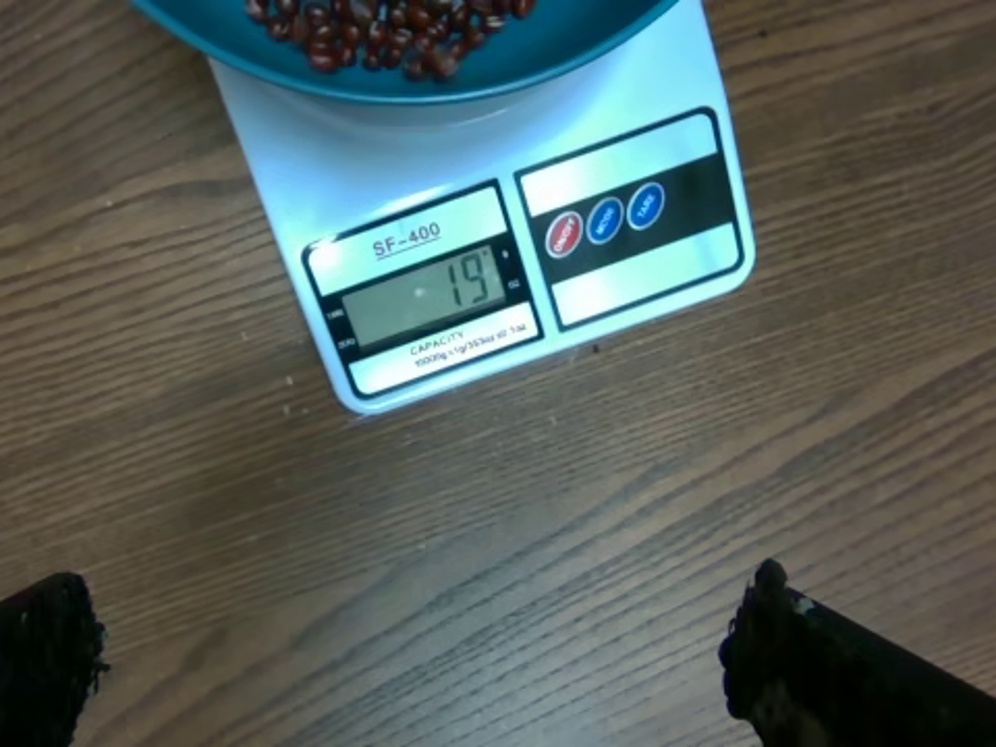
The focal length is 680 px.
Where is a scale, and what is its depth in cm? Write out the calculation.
Pixel: (505, 225)
Endpoints: (279, 242), (732, 128)
Span in pixels = sqrt((732 - 279)^2 + (242 - 128)^2) = 467 px
Physical span ≈ 15.2 cm
Distance = focal length * physical span / span in pixels = 680 * 15.2 / 467 = 22.1 cm
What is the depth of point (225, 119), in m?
0.231
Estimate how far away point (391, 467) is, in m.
0.253
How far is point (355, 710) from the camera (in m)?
0.268
